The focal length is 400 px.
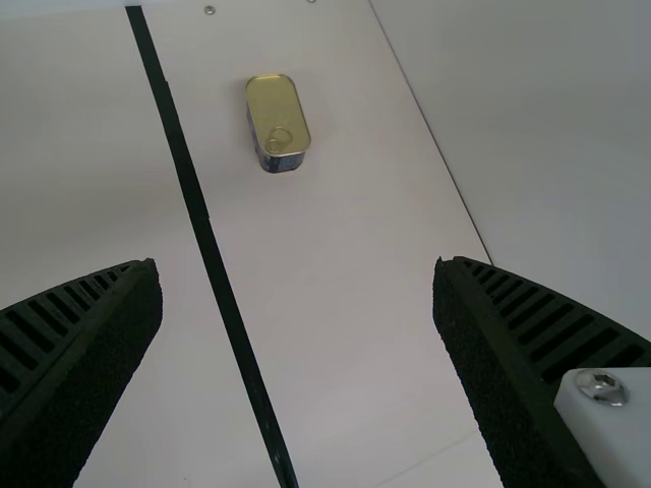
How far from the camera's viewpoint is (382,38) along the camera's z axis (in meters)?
0.555

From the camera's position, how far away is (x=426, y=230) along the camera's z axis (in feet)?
1.575

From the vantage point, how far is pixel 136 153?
1.424ft

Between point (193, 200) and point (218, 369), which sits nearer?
point (218, 369)

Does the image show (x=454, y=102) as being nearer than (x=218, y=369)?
No

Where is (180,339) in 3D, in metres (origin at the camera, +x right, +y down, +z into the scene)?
(-0.142, 0.093, 0.388)

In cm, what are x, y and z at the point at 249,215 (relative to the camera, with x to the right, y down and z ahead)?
(-8.4, -3.1, 44.0)

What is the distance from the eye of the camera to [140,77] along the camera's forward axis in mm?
461

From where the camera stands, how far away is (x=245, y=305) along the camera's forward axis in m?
0.410

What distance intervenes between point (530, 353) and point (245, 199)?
0.397 m

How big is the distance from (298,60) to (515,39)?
0.259 metres

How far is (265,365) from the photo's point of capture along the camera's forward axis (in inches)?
15.62

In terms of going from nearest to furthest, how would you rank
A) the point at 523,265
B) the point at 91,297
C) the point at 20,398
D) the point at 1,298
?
the point at 20,398
the point at 91,297
the point at 1,298
the point at 523,265

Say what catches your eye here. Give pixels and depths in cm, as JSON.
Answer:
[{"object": "tin", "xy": [277, 116], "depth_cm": 43.0}]

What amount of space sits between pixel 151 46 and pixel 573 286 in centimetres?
54.2

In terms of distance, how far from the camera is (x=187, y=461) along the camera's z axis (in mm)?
358

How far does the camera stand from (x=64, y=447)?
7.0cm

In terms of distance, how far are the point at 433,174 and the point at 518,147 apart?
0.375ft
